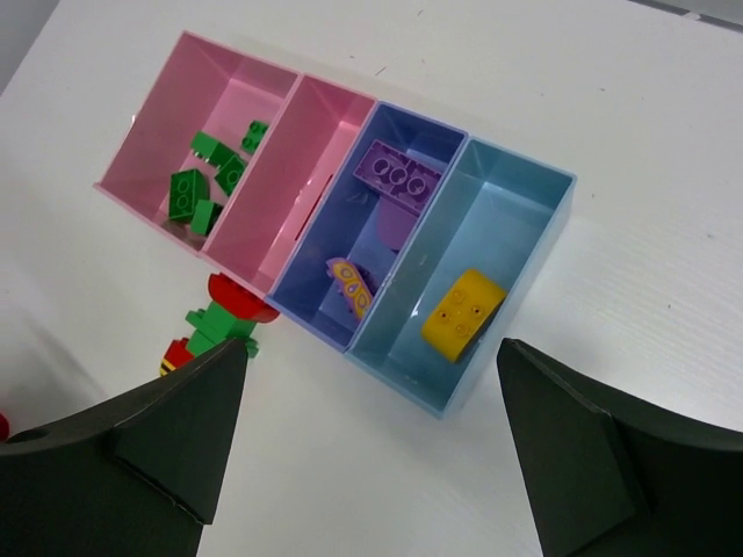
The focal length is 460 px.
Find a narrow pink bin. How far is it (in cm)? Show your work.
Location: (251, 243)
Opposite edges: (233, 275), (339, 87)
Span in the image = √((339 − 233)² + (275 − 87)²) = 216 px
Real span ≈ 17.3 cm
Depth = focal length × real span ÷ span in the image = 460 × 17.3 ÷ 216 = 36.8 cm
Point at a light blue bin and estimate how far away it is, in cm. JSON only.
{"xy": [493, 221], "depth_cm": 34.9}
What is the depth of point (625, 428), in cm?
7.6
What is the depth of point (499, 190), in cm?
35.2
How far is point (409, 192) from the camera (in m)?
0.320
